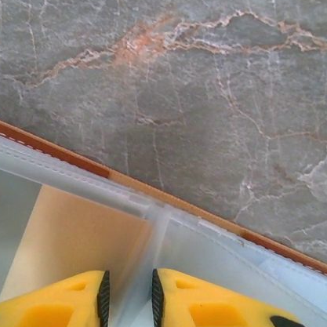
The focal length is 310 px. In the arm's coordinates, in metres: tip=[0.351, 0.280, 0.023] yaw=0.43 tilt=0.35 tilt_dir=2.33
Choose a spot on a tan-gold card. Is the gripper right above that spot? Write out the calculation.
Tan-gold card: pixel (72, 240)
Going straight down, the gripper lands at: (131, 282)
Offset right in the image ≈ -0.017 m
Offset up in the image ≈ 0.014 m
Image right, in the arm's axes = (cos(yaw), sin(yaw)) = (cos(0.43), sin(0.43)) = (0.909, 0.417)
Image up, in the arm's axes = (-sin(yaw), cos(yaw)) = (-0.417, 0.909)
Move = offset right × image right + offset up × image up = -0.017 × (0.909, 0.417) + 0.014 × (-0.417, 0.909) = (-0.021, 0.006) m
New position = tip + move = (0.351, 0.280) + (-0.021, 0.006) = (0.330, 0.286) m
Distance to move = √((-0.021)² + 0.006²) = 0.022 m
Lined up (within 0.02 m)? 0.022 ≥ 0.02, so no
